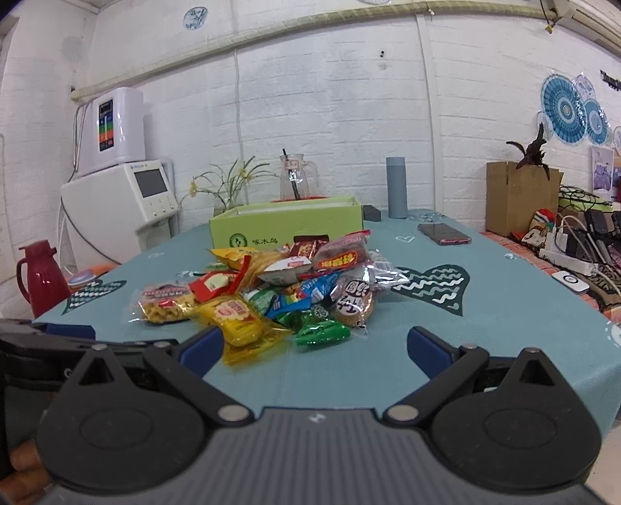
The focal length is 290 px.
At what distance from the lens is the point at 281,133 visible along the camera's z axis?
931 millimetres

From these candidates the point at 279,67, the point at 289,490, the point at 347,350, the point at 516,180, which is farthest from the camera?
the point at 279,67

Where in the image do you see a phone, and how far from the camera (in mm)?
(444, 233), 606 mm

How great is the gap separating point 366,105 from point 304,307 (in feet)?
2.787

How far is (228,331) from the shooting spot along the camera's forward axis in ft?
0.851

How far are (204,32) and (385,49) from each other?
694mm

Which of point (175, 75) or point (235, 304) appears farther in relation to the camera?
point (175, 75)

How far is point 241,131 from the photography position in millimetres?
934

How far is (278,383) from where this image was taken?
22.5cm

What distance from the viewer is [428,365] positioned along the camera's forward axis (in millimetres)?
108

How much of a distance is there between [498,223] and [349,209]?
2.254ft

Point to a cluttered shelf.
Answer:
(574, 240)

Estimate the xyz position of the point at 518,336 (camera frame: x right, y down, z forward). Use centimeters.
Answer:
(20.2, 8.0, 23.8)

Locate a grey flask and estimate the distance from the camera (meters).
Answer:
(397, 186), 0.827 meters

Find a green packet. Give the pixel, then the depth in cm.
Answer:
(320, 332), 26.8 cm

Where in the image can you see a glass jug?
[297, 178]

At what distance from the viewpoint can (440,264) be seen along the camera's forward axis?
0.451m

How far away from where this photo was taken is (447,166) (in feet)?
3.042

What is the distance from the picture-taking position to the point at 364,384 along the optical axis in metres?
0.216

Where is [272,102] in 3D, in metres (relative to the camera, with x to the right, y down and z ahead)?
(-0.170, -0.548, 0.896)

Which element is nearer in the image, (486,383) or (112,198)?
(486,383)

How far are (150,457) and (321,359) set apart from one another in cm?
22.7
